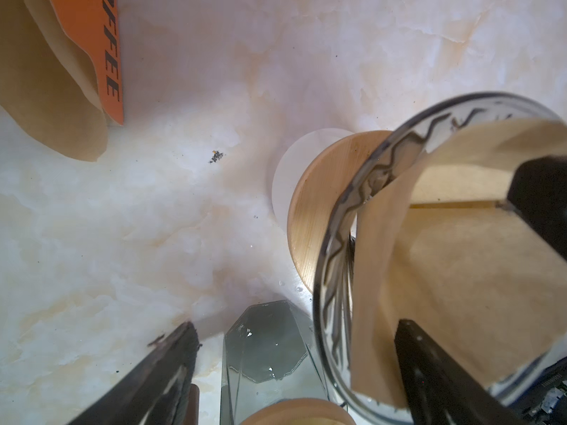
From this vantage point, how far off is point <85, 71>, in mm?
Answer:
128 mm
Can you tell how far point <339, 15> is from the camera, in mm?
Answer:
192 mm
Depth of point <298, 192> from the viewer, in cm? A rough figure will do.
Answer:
12 cm
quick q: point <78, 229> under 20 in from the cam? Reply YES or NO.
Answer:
YES
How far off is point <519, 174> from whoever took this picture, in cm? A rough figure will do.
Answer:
6 cm
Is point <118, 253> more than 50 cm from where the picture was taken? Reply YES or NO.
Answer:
NO
